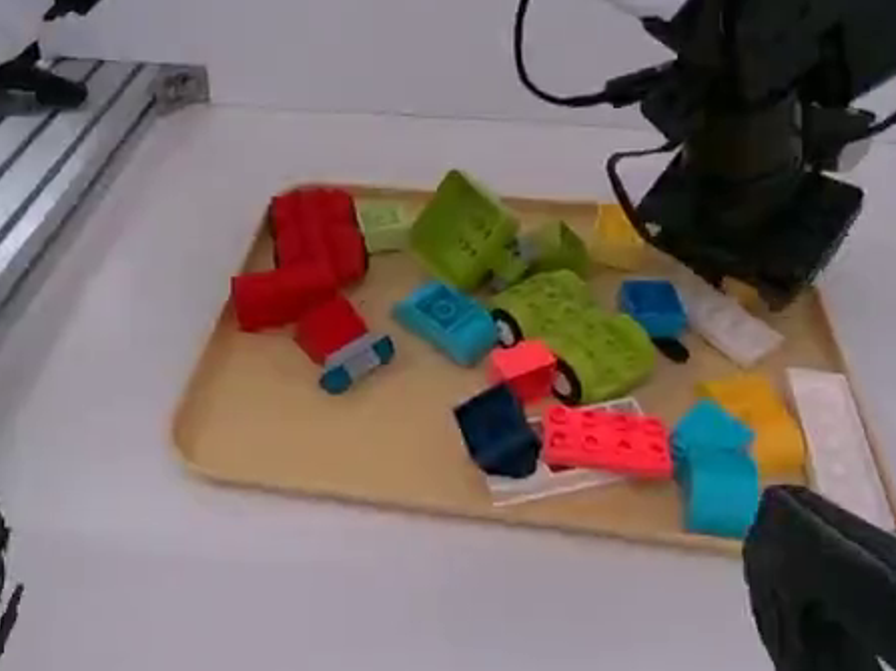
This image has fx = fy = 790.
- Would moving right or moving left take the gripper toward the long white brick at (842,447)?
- Right
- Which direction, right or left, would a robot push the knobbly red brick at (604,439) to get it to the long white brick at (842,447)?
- Right
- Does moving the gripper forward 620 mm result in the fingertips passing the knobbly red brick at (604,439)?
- Yes
